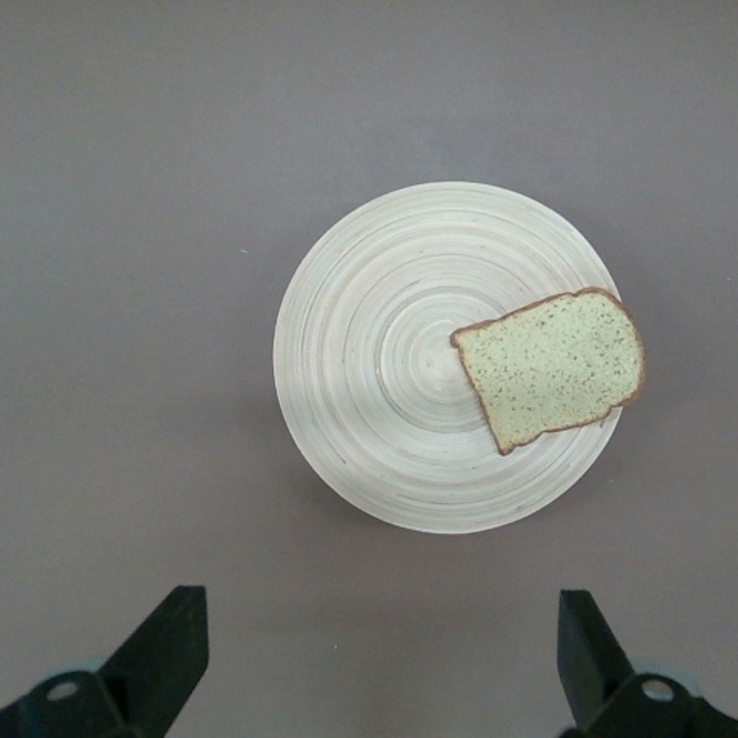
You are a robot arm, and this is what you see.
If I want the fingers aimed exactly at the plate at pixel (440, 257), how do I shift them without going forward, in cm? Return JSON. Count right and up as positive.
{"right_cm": 2.4, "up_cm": 13.2}

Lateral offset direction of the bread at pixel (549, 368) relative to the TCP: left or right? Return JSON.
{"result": "right"}

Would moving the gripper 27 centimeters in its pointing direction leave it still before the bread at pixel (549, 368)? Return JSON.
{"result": true}

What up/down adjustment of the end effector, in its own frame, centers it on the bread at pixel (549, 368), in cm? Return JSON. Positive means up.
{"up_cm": 3.9}

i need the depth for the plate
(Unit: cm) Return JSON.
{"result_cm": 50.3}

